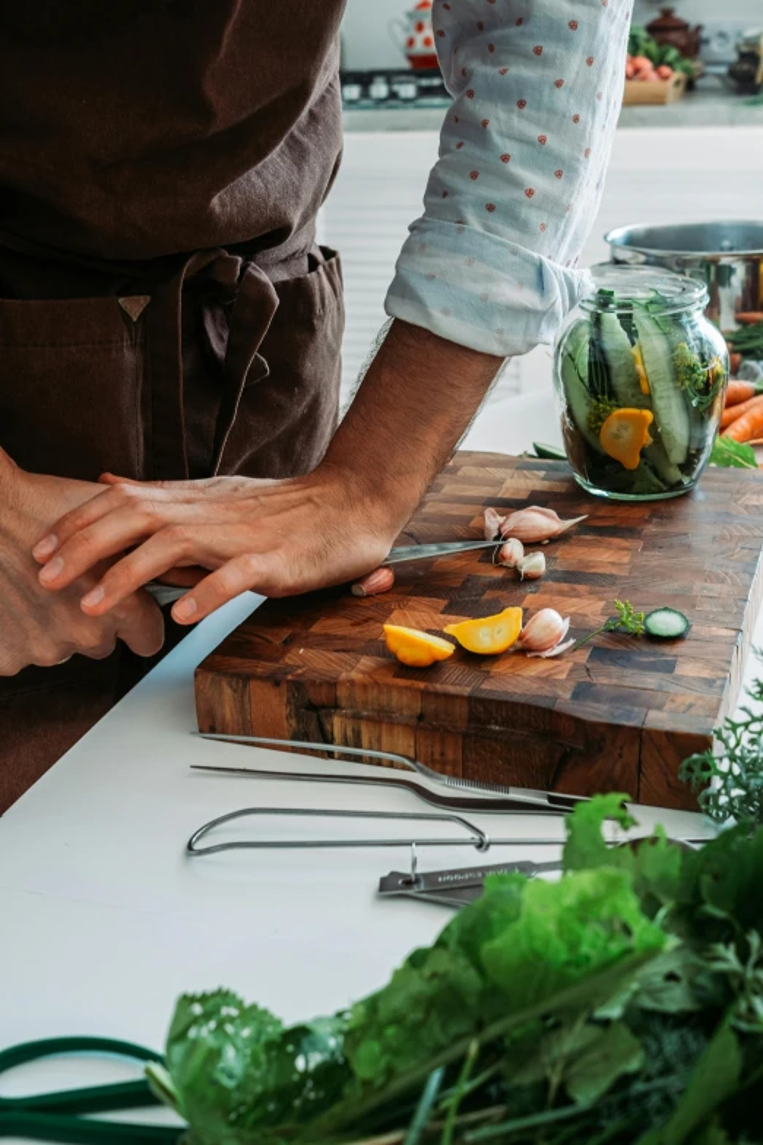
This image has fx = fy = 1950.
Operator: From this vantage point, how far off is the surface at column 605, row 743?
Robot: Somewhere near 3.8 feet.
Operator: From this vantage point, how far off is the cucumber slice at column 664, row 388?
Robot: Somewhere near 4.7 feet.
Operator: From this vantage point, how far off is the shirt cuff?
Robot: Somewhere near 4.4 feet.
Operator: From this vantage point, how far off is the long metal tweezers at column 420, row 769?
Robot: Somewhere near 3.9 feet.
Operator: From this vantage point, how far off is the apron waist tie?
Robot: Somewhere near 4.8 feet.
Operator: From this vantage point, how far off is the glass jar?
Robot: Somewhere near 4.7 feet.
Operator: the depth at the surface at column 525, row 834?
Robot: It's about 3.7 feet away.
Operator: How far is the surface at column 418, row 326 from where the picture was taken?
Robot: 4.5 feet.
